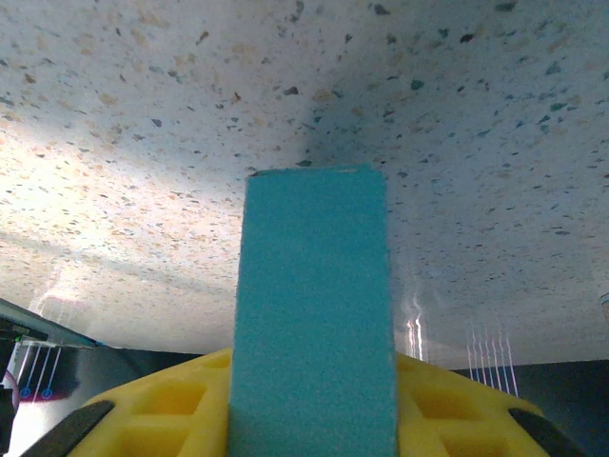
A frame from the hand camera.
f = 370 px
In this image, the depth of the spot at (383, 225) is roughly 7 centimeters.
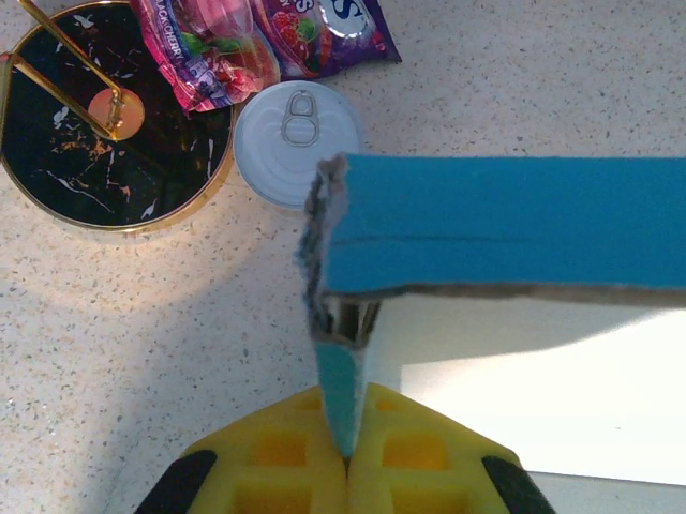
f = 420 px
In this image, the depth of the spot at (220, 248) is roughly 29 centimeters.
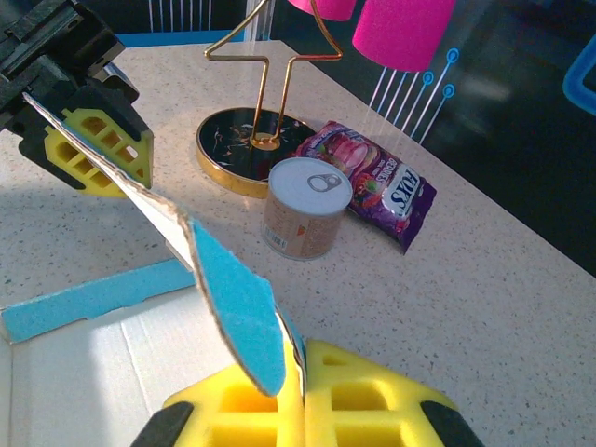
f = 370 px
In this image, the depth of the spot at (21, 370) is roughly 23 centimeters.
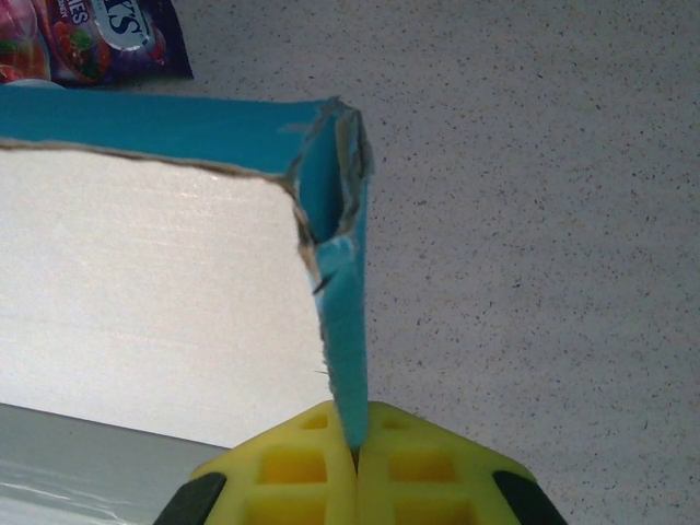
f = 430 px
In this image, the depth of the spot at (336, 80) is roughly 36 centimeters.
